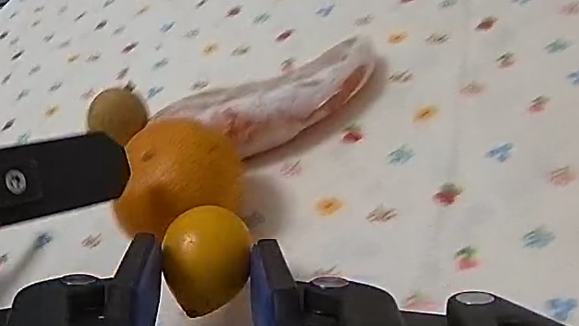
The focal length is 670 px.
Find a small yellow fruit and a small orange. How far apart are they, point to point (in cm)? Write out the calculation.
Small yellow fruit: at (208, 242), depth ≈ 13.4 cm
Small orange: at (183, 164), depth ≈ 18.7 cm
Gap across the image ≈ 1.2 cm
Depth gap = 18.7 − 13.4 = 5.3 cm
Distance = √(gap across the image² + depth gap²) = √(1.2² + 5.3²) = 5.4 cm
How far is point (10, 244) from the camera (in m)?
0.241
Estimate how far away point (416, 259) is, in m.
0.169
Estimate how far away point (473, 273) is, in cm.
15.8
